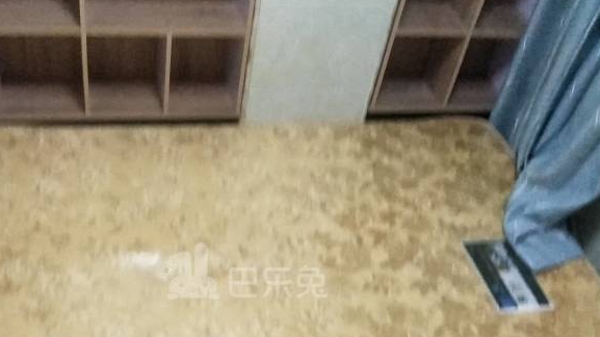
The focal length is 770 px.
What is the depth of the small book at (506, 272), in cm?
214.5
